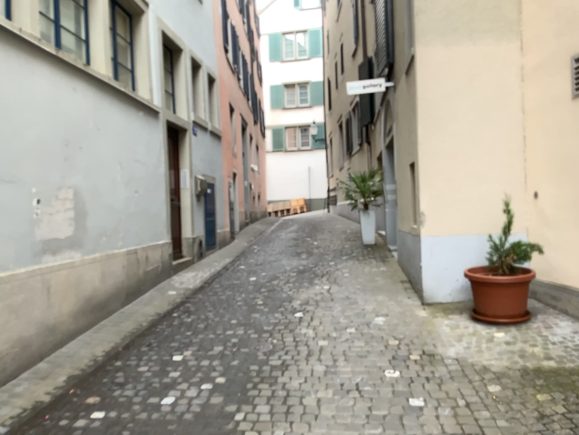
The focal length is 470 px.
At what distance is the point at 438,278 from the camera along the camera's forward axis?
471cm

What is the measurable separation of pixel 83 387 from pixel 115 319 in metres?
1.54

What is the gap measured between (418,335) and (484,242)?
1.34 metres

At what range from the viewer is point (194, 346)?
3.99 meters

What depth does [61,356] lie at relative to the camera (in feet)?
12.6

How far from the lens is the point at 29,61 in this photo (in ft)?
12.4

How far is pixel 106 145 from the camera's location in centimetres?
495

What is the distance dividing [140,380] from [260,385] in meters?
0.87

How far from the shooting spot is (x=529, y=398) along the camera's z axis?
288cm

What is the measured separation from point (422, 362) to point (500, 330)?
0.95m

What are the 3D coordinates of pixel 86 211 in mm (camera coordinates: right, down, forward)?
(-1897, -67, 4508)

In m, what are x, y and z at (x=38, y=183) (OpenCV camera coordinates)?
(-1.99, -0.28, 3.81)

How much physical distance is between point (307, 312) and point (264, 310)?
473 millimetres

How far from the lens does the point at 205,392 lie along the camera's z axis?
314cm

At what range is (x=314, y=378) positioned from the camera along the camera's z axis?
3.30 m

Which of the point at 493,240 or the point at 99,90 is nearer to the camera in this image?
the point at 493,240

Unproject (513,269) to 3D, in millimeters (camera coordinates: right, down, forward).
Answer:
(2064, 468, 4262)

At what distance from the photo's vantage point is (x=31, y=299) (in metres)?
3.68

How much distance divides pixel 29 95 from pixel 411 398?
11.9 feet
